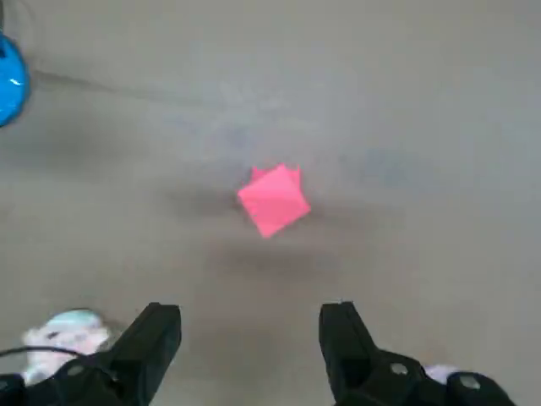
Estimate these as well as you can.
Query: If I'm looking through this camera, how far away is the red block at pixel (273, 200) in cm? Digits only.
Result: 35.8
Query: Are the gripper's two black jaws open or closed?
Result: Open, with a gap between them
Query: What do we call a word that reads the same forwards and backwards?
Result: A palindrome
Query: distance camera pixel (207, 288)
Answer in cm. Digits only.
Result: 49.9
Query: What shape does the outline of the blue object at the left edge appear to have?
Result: The visible part of the blue object has a rounded, curved outline.
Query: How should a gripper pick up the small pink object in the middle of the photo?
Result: Close the jaws gently on opposite sides of it, in case it is light and easily crushed.
